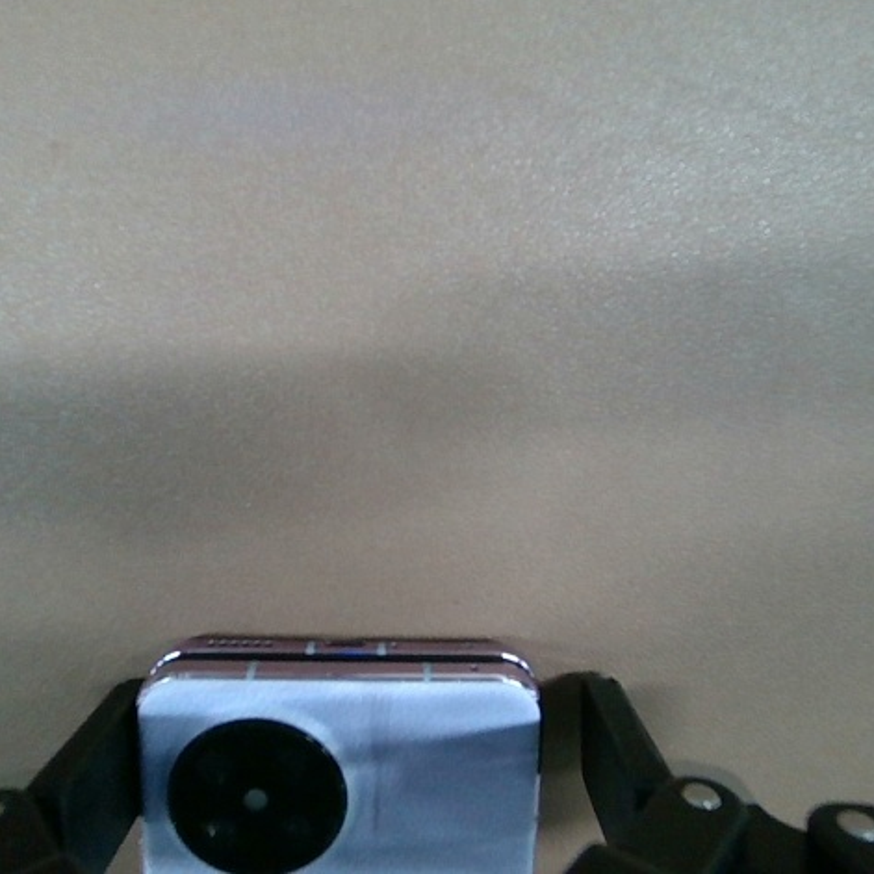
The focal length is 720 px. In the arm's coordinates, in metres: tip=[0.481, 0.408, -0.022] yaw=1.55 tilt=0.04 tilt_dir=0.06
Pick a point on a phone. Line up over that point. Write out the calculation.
Phone: pixel (299, 754)
Spot straight below the gripper: (371, 692)
Offset right in the picture ≈ -0.010 m
Offset up in the picture ≈ 0.010 m, ignoring height (the point only appears below the landing spot because of the viewpoint)
Picture right, in the arm's axes = (cos(yaw), sin(yaw)) = (cos(1.55), sin(1.55)) = (0.021, 1.000)
Picture up, in the arm's axes = (-sin(yaw), cos(yaw)) = (-1.000, 0.021)
Move = offset right × picture right + offset up × picture up = -0.010 × (0.021, 1.000) + 0.010 × (-1.000, 0.021) = (-0.010, -0.010) m
Target = tip + move = (0.481, 0.408) + (-0.010, -0.010) = (0.471, 0.398) m
Length of the move = √((-0.010)² + (-0.010)²) = 0.014 m
Lined up already (within 0.02 m)? 0.014 < 0.02, so yes
